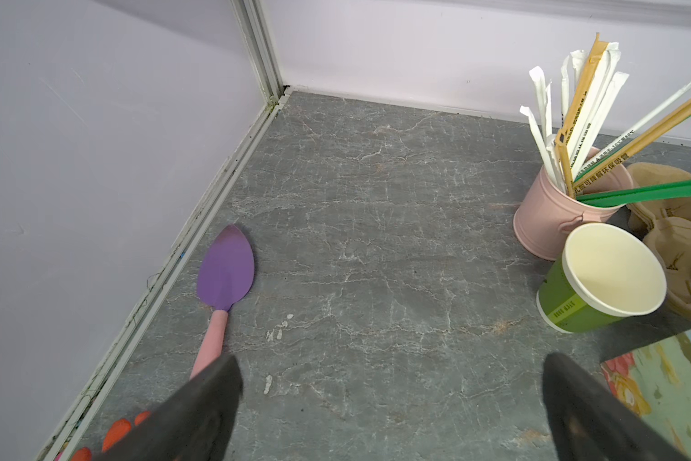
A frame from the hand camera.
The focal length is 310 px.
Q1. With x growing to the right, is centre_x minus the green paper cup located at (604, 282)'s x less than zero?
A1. Yes

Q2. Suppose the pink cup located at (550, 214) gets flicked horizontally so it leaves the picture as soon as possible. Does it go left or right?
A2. Right

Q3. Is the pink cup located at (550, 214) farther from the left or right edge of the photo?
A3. Left

